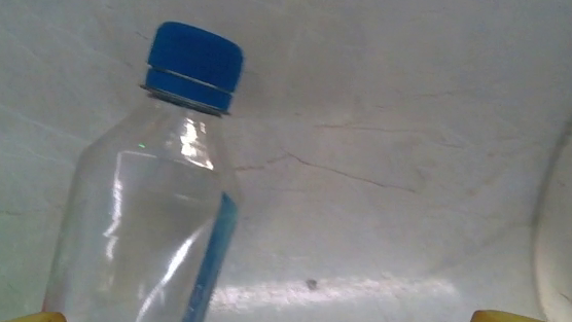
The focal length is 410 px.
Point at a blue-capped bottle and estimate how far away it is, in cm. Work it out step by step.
Location: (150, 220)
Edge pixels: (66, 209), (224, 254)
Apparent span = sqrt((224 - 66)**2 + (254 - 209)**2) = 164 px
Actual span ~ 6.9 cm
Distance from the camera = focal length * actual span / apparent span = 410 * 6.9 / 164 = 17.2 cm
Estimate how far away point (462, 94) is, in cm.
17.3
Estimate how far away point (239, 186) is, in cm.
17.2
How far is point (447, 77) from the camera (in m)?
0.171
